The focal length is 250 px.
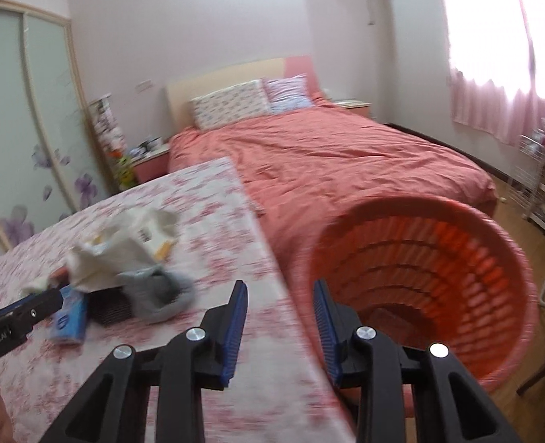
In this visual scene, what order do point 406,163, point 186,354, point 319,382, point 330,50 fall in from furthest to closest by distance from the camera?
point 330,50
point 406,163
point 319,382
point 186,354

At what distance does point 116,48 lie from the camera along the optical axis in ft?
5.27

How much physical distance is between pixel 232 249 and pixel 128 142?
2520mm

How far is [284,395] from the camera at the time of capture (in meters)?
0.13

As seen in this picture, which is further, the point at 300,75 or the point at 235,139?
the point at 300,75

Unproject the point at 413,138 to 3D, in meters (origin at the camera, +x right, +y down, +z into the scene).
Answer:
(0.800, -0.484, 1.194)

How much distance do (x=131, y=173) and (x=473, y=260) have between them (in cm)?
255.7

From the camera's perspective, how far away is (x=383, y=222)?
32.6 centimetres

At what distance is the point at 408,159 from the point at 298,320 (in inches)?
39.66

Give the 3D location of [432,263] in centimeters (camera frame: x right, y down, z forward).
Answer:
(25.0, 6.4, 32.3)

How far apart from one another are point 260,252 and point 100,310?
19.6cm

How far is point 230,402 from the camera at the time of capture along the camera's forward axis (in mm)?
133

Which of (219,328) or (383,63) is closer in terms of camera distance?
(219,328)

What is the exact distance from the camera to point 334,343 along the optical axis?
7.6 cm

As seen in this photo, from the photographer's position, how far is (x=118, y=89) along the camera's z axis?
1846 millimetres

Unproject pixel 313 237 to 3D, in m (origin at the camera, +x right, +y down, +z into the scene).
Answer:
(0.046, 0.017, 0.275)

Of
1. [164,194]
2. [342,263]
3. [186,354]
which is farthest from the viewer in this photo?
[164,194]

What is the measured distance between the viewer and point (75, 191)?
1.52 metres

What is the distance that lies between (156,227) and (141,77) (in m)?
2.41

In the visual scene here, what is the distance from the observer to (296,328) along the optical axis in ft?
0.58

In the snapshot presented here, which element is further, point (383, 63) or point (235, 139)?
point (383, 63)

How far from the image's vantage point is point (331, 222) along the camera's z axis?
0.29 meters

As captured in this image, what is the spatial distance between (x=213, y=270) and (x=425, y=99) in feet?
9.77
